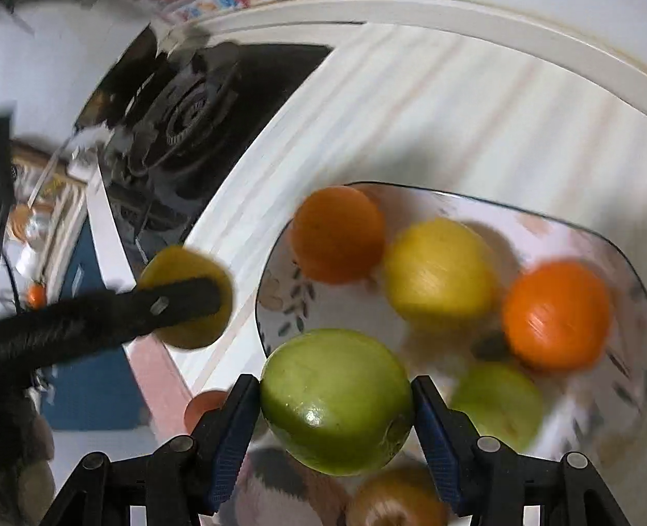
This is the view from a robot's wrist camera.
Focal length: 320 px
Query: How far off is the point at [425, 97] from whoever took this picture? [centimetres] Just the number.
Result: 25.0
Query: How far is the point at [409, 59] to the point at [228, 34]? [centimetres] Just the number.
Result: 49.1
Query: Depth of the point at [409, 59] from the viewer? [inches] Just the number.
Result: 10.7
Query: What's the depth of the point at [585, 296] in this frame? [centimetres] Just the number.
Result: 11.0
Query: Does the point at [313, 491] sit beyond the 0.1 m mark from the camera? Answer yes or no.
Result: Yes.
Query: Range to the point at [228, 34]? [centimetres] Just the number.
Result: 54.3
